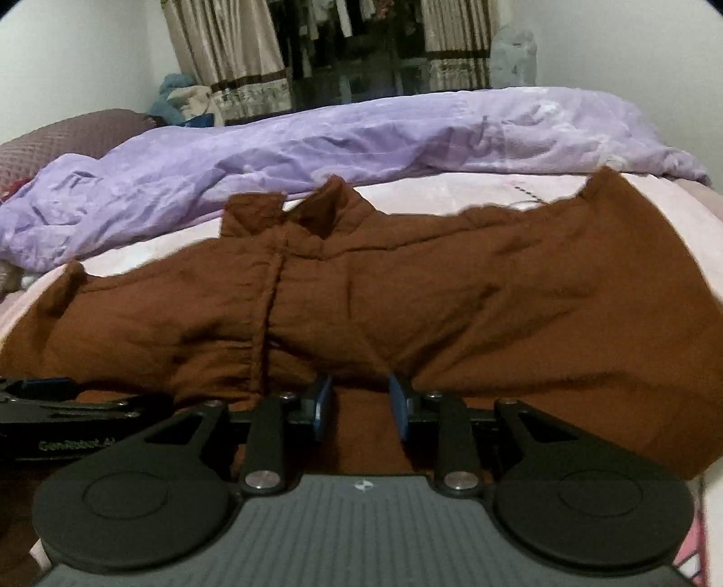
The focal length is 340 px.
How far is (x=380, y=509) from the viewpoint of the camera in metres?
0.05

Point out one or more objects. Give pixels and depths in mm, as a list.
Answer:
- dark wardrobe (362,50): 2585 mm

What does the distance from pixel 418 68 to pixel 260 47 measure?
1.67 metres

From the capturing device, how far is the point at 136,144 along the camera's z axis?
117.3 cm

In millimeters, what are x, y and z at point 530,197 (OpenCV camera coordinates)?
(212, -136, 383)

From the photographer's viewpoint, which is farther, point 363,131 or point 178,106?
point 178,106

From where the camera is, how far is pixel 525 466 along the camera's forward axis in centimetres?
5.7

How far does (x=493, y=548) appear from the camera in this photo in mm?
39

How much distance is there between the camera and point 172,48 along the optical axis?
1.85m

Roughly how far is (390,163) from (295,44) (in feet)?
9.59

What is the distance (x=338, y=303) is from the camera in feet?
0.51

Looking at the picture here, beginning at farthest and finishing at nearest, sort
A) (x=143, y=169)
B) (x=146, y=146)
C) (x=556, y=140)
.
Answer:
(x=146, y=146)
(x=143, y=169)
(x=556, y=140)

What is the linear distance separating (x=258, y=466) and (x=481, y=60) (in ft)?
9.01

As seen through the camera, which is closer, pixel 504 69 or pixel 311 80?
pixel 504 69

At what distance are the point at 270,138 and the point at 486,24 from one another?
232.1cm

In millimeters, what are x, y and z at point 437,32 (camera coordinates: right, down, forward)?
(521, -1944, 1810)

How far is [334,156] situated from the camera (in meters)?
0.51

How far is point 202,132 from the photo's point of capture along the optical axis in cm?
147.5
